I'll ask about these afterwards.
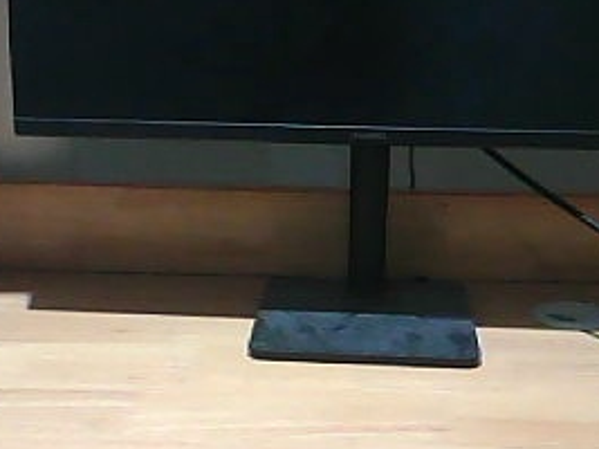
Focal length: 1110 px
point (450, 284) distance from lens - 0.95 m
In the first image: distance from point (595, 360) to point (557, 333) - 0.05 m
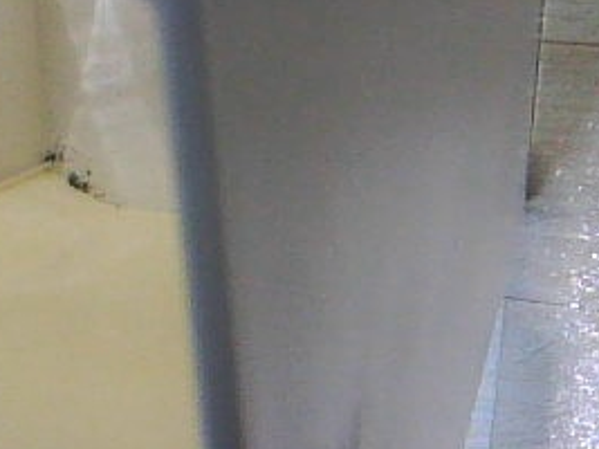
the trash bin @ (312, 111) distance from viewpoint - 0.10 m
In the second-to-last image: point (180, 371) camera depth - 0.77 m
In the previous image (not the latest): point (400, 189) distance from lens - 0.96 m
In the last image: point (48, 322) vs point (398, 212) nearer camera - point (398, 212)
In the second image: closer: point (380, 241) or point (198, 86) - point (198, 86)
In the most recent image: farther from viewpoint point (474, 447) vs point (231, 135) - point (474, 447)
